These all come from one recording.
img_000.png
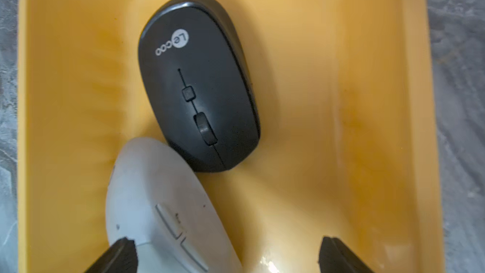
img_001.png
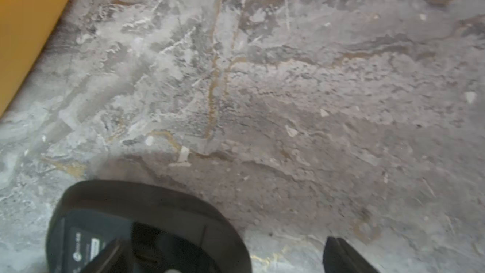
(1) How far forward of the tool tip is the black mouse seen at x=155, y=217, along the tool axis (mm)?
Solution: 9 millimeters
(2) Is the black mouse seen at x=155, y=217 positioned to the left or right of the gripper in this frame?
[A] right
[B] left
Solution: [B] left
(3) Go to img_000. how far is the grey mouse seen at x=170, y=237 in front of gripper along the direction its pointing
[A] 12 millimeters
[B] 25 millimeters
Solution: [A] 12 millimeters
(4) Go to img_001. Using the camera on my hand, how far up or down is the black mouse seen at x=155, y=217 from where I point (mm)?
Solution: up: 6 millimeters
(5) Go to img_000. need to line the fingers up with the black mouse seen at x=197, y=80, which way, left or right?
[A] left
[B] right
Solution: [A] left
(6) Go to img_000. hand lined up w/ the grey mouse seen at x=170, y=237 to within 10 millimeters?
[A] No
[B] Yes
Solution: [A] No
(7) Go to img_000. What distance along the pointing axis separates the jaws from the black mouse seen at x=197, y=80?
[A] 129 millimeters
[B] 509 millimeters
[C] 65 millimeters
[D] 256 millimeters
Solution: [C] 65 millimeters
